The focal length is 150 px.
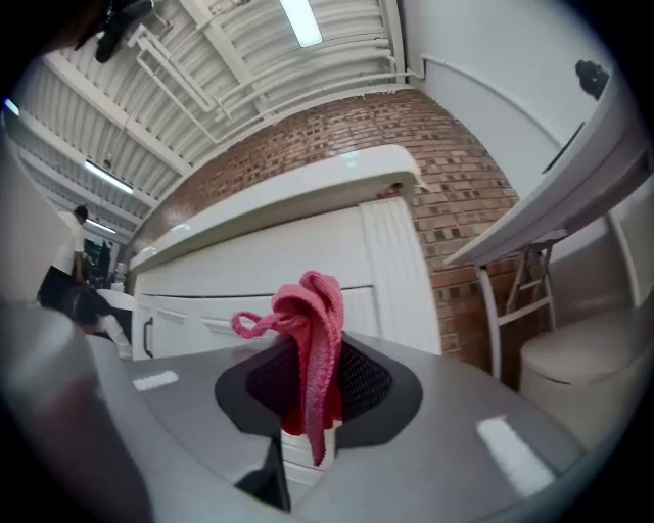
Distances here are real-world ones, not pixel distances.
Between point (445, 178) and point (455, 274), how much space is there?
49.8 centimetres

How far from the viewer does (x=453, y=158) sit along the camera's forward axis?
635 millimetres

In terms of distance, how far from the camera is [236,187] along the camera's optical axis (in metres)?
1.109

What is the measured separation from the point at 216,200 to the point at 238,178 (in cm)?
29.0

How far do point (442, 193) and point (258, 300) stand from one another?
0.867m

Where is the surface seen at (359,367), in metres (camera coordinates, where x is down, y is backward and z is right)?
(0.057, -0.070, 0.017)

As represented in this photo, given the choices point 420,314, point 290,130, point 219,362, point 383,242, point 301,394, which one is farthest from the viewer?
point 290,130

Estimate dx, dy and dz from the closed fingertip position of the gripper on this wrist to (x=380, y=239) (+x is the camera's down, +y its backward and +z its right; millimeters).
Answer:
(-72, -49, 64)

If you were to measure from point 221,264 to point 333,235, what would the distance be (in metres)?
0.192

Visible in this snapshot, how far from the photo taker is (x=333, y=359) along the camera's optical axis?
8.4 cm

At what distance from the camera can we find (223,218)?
7.66 inches

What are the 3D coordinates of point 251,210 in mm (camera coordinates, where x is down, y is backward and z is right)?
(-60, -179, -94)

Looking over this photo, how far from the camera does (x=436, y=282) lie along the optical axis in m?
0.538

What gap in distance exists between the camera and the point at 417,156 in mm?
701

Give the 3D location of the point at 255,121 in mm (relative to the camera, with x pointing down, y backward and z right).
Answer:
(-1666, -1409, -854)

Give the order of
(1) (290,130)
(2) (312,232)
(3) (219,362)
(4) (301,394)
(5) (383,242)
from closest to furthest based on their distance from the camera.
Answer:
(3) (219,362)
(4) (301,394)
(5) (383,242)
(2) (312,232)
(1) (290,130)

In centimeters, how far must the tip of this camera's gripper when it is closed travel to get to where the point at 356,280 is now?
6.7

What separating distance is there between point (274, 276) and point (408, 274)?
151 mm

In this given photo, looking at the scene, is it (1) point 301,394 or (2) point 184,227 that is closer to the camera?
(1) point 301,394

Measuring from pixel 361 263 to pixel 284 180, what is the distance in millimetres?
136

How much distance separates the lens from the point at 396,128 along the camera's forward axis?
799 millimetres

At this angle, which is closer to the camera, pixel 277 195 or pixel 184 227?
pixel 277 195

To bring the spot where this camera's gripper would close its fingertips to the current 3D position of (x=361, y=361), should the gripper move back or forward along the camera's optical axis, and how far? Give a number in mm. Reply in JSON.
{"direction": "back", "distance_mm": 38}

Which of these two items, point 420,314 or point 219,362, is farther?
point 420,314

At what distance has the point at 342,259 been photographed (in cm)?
16.4

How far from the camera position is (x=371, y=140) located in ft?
2.696

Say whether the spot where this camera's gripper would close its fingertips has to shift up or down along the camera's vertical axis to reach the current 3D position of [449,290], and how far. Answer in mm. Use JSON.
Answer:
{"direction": "down", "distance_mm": 77}
